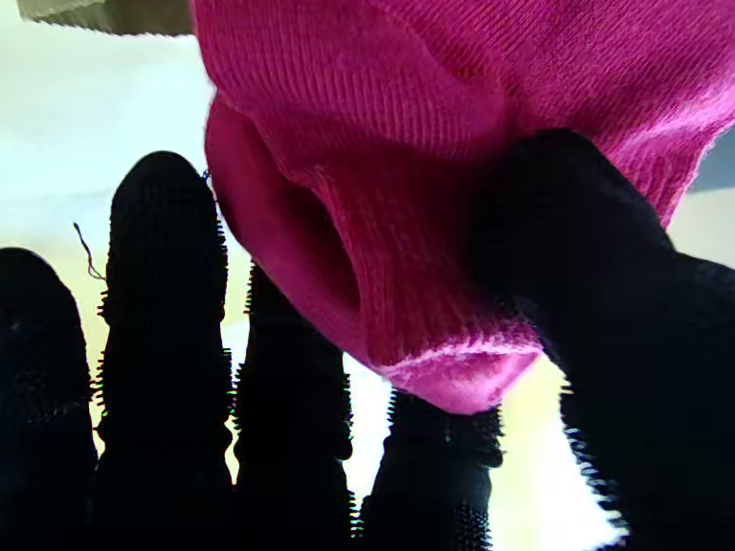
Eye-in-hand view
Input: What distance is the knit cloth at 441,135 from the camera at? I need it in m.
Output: 0.089 meters
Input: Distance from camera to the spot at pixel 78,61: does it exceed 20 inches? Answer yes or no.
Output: no
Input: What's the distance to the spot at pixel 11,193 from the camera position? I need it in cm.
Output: 29.8 centimeters
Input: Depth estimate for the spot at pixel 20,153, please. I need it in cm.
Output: 30.4 centimeters
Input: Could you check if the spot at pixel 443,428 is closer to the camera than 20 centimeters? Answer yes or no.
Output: yes
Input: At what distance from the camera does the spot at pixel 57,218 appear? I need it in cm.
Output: 31.1 centimeters
